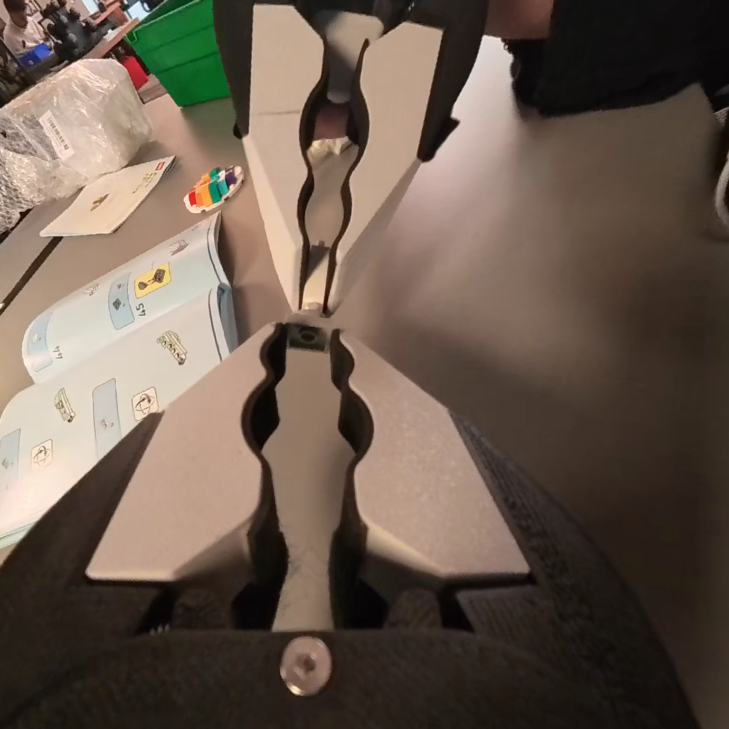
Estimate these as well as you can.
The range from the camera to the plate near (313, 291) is 16.2 centimeters.
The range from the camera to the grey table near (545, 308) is 19.9 centimeters.
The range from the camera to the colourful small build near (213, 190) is 37.4 centimeters.
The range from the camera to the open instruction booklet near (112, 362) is 24.9 centimeters.
